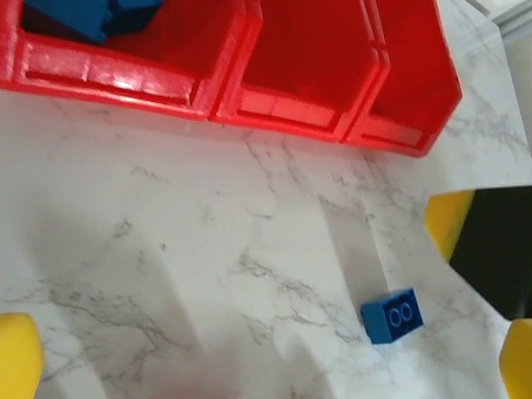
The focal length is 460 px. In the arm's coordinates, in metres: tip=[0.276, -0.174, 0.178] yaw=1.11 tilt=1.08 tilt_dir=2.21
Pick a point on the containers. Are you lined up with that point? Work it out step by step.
Containers: at (303, 35)
Where the gripper would land, going straight down: (43, 362)
Error right in the picture ≈ 0.145 m
Error up in the picture ≈ 0.259 m
Picture right, in the arm's axes = (cos(yaw), sin(yaw)) = (cos(1.11), sin(1.11)) = (0.445, 0.896)
Picture up, in the arm's axes = (-sin(yaw), cos(yaw)) = (-0.896, 0.445)
Move = error right · picture right + error up · picture up = 0.145 · (0.445, 0.896) + 0.259 · (-0.896, 0.445) = (-0.168, 0.245) m
Target = tip + move = (0.276, -0.174) + (-0.168, 0.245) = (0.108, 0.071) m
Distance to move = √((-0.168)² + 0.245²) = 0.297 m
Lined up (within 0.02 m)? 0.297 ≥ 0.02, so no
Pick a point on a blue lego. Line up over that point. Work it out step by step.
Blue lego: at (394, 315)
Where the gripper would land, going straight down: (43, 362)
Error right in the picture ≈ 0.245 m
Error up in the picture ≈ 0.044 m
Picture right, in the arm's axes = (cos(yaw), sin(yaw)) = (cos(1.11), sin(1.11)) = (0.445, 0.896)
Picture up, in the arm's axes = (-sin(yaw), cos(yaw)) = (-0.896, 0.445)
Move = error right · picture right + error up · picture up = 0.245 · (0.445, 0.896) + 0.044 · (-0.896, 0.445) = (0.070, 0.239) m
Target = tip + move = (0.276, -0.174) + (0.070, 0.239) = (0.346, 0.065) m
Distance to move = √(0.070² + 0.239²) = 0.249 m
Lined up before moving (within 0.02 m)? 0.249 ≥ 0.02, so no
